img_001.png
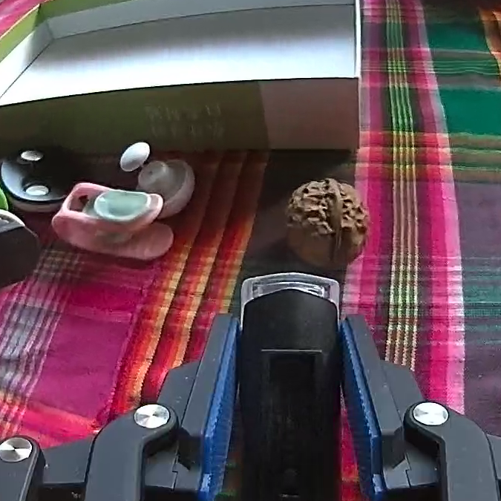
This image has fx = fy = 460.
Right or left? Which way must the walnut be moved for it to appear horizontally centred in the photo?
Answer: left
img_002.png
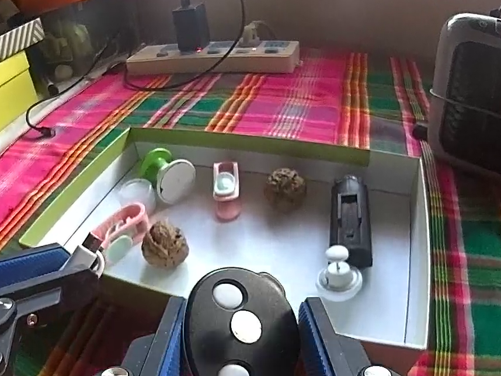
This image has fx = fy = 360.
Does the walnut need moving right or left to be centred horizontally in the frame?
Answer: right
